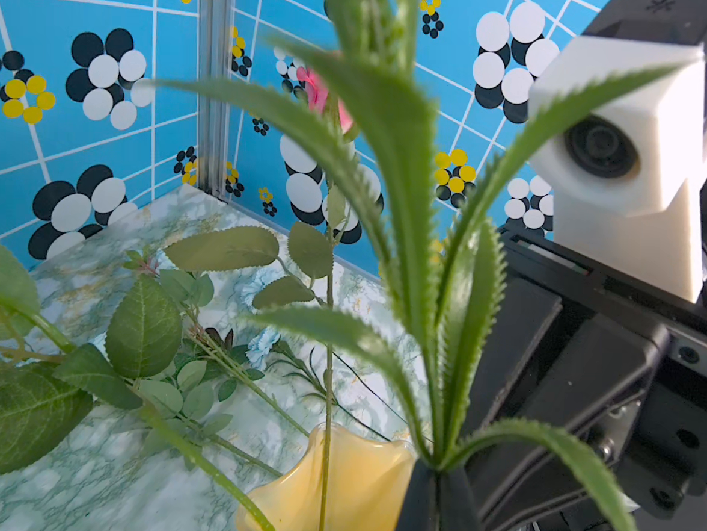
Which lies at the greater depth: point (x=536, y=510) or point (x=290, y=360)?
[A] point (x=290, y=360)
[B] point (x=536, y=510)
[A]
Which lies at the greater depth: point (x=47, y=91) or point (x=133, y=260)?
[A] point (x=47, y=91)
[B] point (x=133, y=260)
[B]
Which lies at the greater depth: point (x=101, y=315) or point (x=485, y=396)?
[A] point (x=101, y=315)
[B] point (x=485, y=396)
[A]
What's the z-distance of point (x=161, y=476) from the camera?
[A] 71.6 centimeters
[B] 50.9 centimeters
[B]
